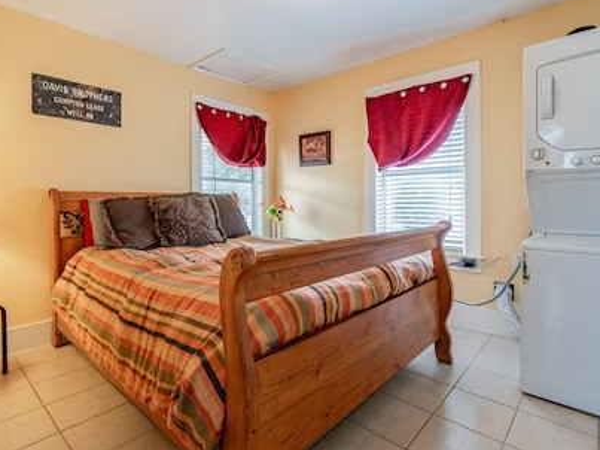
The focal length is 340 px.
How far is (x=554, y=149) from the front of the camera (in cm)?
171

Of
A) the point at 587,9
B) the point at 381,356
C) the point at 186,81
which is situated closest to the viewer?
the point at 381,356

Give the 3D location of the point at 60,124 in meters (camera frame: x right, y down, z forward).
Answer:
(-1.83, -0.77, 2.57)

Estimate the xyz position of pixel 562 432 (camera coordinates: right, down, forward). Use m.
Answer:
(1.19, 0.95, 1.53)

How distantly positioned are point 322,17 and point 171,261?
204cm

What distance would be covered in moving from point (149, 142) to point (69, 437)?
7.62 feet

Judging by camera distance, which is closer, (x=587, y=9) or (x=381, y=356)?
(x=381, y=356)

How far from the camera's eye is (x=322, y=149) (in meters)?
3.66

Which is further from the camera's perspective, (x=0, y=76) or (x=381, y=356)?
(x=0, y=76)

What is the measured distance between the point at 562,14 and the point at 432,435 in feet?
9.22

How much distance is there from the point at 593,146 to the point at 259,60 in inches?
105

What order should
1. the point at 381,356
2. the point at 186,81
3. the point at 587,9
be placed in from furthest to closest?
the point at 186,81
the point at 587,9
the point at 381,356

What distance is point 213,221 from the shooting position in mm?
2753

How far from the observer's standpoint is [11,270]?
2.37m

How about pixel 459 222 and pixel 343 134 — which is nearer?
pixel 459 222

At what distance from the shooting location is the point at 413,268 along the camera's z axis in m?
1.94

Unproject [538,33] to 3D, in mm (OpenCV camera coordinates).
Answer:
(1712, -1375, 2390)

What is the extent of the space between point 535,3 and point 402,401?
9.03 feet

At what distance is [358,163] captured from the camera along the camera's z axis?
134 inches

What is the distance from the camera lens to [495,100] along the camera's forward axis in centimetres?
260

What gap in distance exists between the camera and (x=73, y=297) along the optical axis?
2118 mm

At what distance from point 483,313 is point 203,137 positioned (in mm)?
3052

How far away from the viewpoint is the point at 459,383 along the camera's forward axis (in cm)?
196
